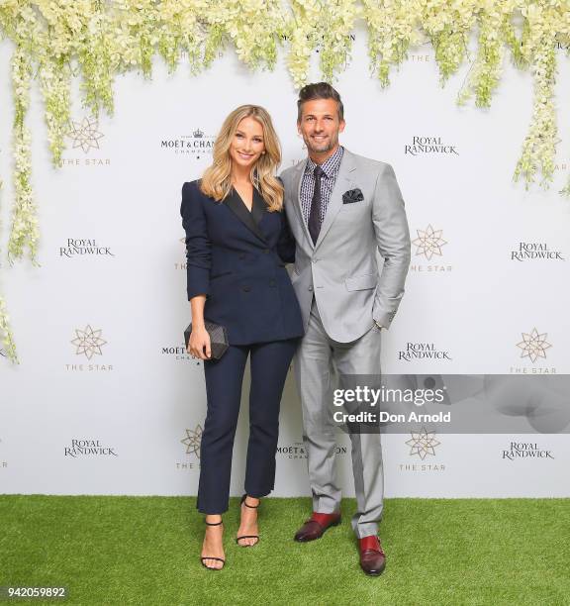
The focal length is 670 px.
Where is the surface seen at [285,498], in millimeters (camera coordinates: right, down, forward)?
(2, 904, 3109)

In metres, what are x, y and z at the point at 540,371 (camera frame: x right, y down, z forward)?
(1.17, 0.31, 3.07)

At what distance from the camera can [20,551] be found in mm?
2572

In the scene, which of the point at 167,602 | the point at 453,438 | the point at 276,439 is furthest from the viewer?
the point at 453,438

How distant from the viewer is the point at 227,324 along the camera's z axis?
2457 mm

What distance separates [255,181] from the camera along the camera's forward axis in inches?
99.6

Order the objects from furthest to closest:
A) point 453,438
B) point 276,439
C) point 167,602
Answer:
point 453,438 > point 276,439 > point 167,602

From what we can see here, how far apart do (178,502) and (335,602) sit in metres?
1.05

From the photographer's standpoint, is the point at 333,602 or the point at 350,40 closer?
the point at 333,602

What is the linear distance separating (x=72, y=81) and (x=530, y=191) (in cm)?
205

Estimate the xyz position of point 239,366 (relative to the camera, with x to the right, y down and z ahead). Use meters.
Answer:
(-0.17, 0.24, 2.50)

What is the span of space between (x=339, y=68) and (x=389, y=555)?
1.98 m

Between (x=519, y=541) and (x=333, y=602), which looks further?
(x=519, y=541)

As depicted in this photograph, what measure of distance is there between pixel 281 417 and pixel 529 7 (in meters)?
2.05

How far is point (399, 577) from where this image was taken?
7.83 ft

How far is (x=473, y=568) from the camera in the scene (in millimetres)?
2445

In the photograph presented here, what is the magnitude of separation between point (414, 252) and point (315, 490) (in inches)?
43.8

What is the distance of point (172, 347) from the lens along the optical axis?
308cm

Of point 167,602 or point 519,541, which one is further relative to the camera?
point 519,541

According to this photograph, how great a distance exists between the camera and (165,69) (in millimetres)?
2893

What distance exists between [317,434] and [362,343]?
445 mm

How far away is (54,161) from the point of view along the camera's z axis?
2.94m

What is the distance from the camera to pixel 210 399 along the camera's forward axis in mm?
2508
